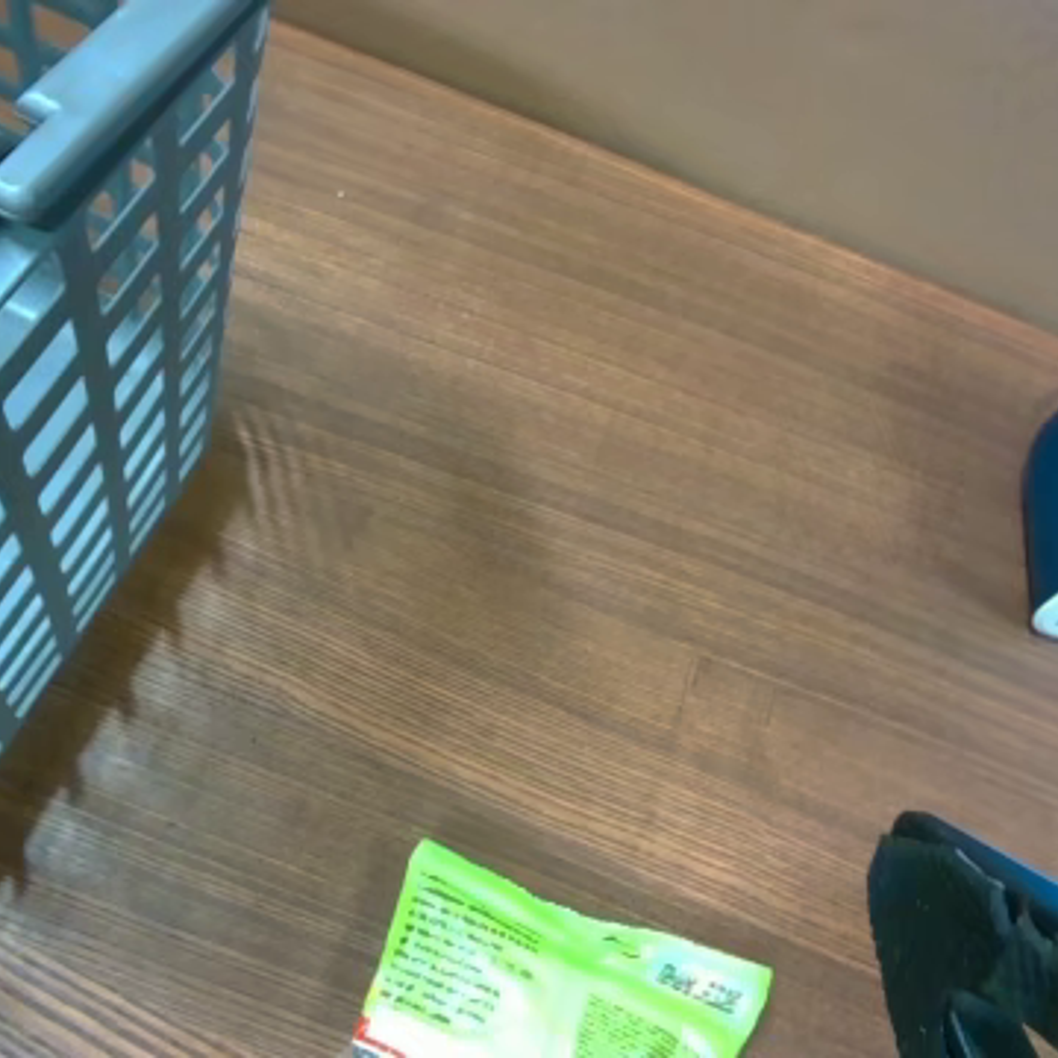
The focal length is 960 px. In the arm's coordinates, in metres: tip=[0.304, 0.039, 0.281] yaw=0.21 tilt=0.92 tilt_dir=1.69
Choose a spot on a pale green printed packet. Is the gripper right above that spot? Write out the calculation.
Pale green printed packet: at (512, 980)
Going straight down, the gripper lands at: (297, 966)
Error right in the picture: about 0.077 m
Error up in the picture: about -0.003 m
Picture right, in the arm's axes = (cos(yaw), sin(yaw)) = (cos(0.21), sin(0.21)) = (0.978, 0.208)
Picture up, in the arm's axes = (-sin(yaw), cos(yaw)) = (-0.208, 0.978)
Move = error right * picture right + error up * picture up = 0.077 * (0.978, 0.208) + (-0.003) * (-0.208, 0.978) = (0.076, 0.013) m
Goal = tip + move = (0.304, 0.039) + (0.076, 0.013) = (0.380, 0.052) m
Length of the move = sqrt(0.076^2 + 0.013^2) = 0.077 m
Lined up (within 0.02 m)? 0.077 >= 0.02, so no
